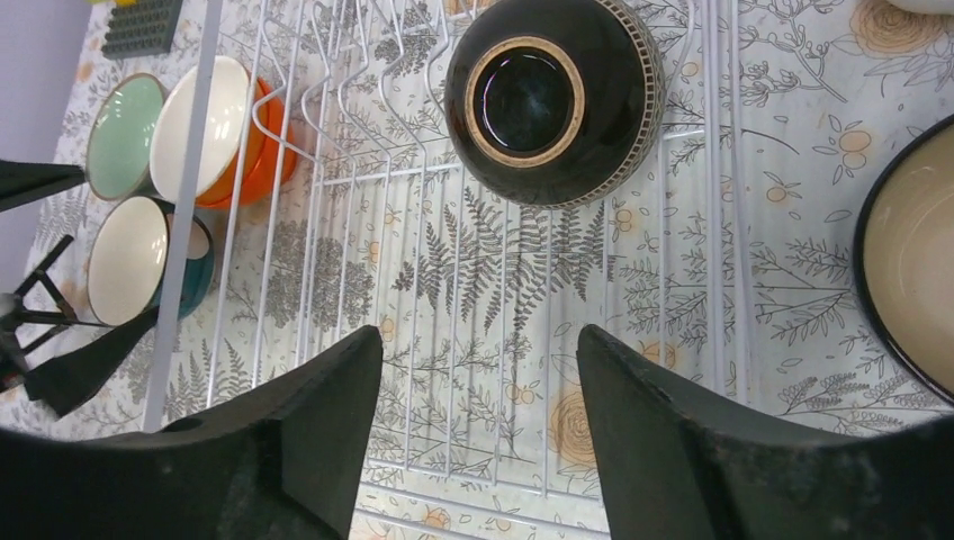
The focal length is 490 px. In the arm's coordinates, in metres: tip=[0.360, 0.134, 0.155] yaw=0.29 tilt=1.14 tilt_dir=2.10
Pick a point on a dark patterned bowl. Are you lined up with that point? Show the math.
Dark patterned bowl: at (555, 104)
Where the gripper would land if lowered vertically: (599, 354)
Error right in the picture: about 0.013 m (as if seen from straight overhead; perspective puts the point's pixel left of the landing spot)
Error up in the picture: about 0.097 m
Picture right, in the arm's axes = (cos(yaw), sin(yaw)) = (cos(0.29), sin(0.29)) = (0.958, 0.286)
Picture up, in the arm's axes = (-sin(yaw), cos(yaw)) = (-0.286, 0.958)
Move = error right * picture right + error up * picture up = 0.013 * (0.958, 0.286) + 0.097 * (-0.286, 0.958) = (-0.015, 0.097) m
Goal = tip + move = (0.360, 0.134) + (-0.015, 0.097) = (0.345, 0.231) m
Length of the move = sqrt((-0.015)^2 + 0.097^2) = 0.098 m
Lined up (within 0.02 m)? 0.098 >= 0.02, so no
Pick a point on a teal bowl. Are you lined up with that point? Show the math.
Teal bowl: at (131, 246)
Where the gripper would land if lowered vertically: (599, 354)
Error right in the picture: about -0.375 m
Error up in the picture: about 0.094 m
Picture right, in the arm's axes = (cos(yaw), sin(yaw)) = (cos(0.29), sin(0.29)) = (0.958, 0.286)
Picture up, in the arm's axes = (-sin(yaw), cos(yaw)) = (-0.286, 0.958)
Move = error right * picture right + error up * picture up = -0.375 * (0.958, 0.286) + 0.094 * (-0.286, 0.958) = (-0.386, -0.017) m
Goal = tip + move = (0.360, 0.134) + (-0.386, -0.017) = (-0.026, 0.117) m
Length of the move = sqrt((-0.386)^2 + (-0.017)^2) = 0.386 m
Lined up (within 0.02 m)? 0.386 >= 0.02, so no
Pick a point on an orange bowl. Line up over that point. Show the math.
Orange bowl: at (260, 179)
Where the gripper would land if lowered vertically: (599, 354)
Error right in the picture: about -0.236 m
Error up in the picture: about 0.133 m
Picture right, in the arm's axes = (cos(yaw), sin(yaw)) = (cos(0.29), sin(0.29)) = (0.958, 0.286)
Picture up, in the arm's axes = (-sin(yaw), cos(yaw)) = (-0.286, 0.958)
Move = error right * picture right + error up * picture up = -0.236 * (0.958, 0.286) + 0.133 * (-0.286, 0.958) = (-0.264, 0.060) m
Goal = tip + move = (0.360, 0.134) + (-0.264, 0.060) = (0.096, 0.194) m
Length of the move = sqrt((-0.264)^2 + 0.060^2) = 0.271 m
Lined up to begin with (within 0.02 m)? 0.271 >= 0.02, so no
